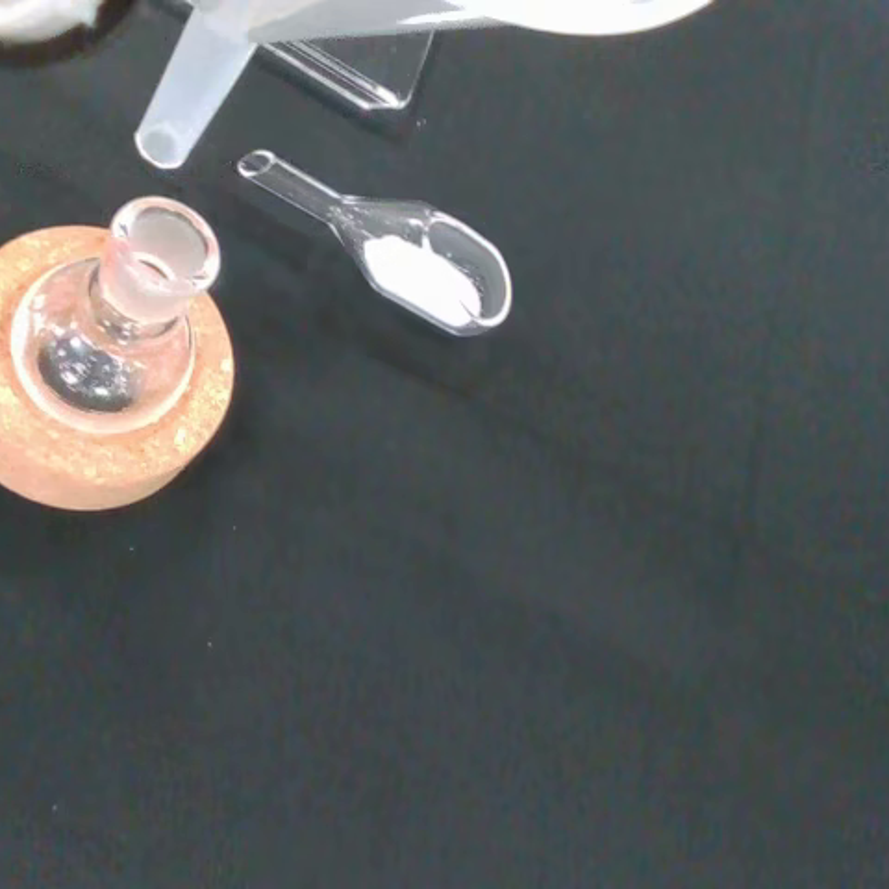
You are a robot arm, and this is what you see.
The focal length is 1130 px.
Question: How far off is the small round-bottom flask @ (100, 325) from whoever took this picture?
Options: 29.5 cm | 56.7 cm
Answer: 29.5 cm

Question: How wide does the small round-bottom flask @ (100, 325) measure?
Options: 4.5 cm | 1.0 cm | 0.4 cm | 2.1 cm
Answer: 4.5 cm

Question: Please give distance of the small round-bottom flask @ (100, 325) from the scoop @ (417, 254).
Options: 14.6 cm | 8.7 cm
Answer: 14.6 cm

